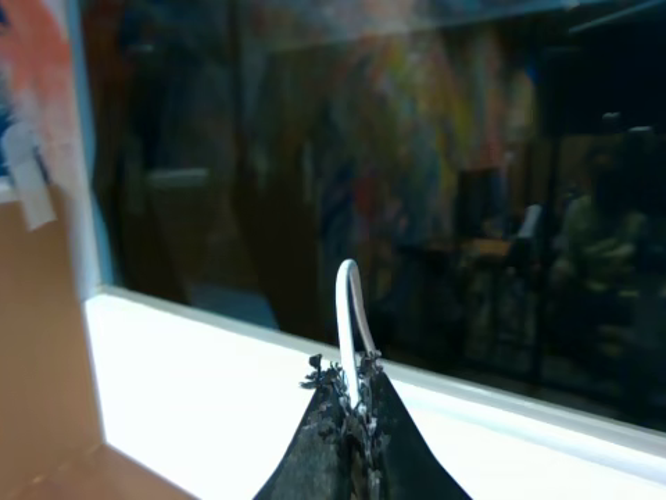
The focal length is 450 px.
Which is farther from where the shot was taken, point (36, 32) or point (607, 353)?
point (36, 32)

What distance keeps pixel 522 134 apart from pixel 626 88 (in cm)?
11.7

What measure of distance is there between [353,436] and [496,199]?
0.560m

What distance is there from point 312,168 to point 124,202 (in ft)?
1.645

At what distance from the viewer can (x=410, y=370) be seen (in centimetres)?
65.2

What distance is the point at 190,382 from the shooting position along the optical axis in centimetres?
85.6

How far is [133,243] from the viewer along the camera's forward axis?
992 millimetres

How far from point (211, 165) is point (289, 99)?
0.685ft

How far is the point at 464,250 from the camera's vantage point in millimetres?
614

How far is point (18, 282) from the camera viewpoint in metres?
0.888

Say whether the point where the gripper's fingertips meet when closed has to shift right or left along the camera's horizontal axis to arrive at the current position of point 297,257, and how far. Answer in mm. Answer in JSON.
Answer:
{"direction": "left", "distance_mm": 60}

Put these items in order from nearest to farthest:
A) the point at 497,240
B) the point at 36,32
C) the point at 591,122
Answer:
the point at 591,122 < the point at 497,240 < the point at 36,32

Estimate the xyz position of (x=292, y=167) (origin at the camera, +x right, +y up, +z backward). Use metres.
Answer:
(-0.066, 0.135, -0.736)

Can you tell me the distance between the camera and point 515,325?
0.596 meters

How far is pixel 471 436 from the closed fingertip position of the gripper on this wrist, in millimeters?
550

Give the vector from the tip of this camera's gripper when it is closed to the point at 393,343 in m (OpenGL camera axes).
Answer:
(0.091, -0.109, -0.597)

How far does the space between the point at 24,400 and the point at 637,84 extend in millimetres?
1161

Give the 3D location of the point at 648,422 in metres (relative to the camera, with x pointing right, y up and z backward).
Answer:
(0.382, -0.209, -0.531)

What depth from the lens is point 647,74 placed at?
0.482 metres

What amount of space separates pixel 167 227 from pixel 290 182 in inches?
13.00

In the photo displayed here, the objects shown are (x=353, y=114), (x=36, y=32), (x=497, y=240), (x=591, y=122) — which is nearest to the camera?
(x=591, y=122)

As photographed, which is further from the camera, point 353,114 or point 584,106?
point 353,114

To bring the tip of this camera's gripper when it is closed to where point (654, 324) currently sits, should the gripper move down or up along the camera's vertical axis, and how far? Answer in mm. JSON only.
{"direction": "down", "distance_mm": 52}

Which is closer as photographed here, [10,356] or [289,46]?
[289,46]

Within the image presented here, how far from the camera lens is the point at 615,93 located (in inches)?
19.65

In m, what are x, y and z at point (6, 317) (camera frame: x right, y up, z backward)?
(-0.631, -0.130, -0.878)

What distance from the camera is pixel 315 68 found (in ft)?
2.239
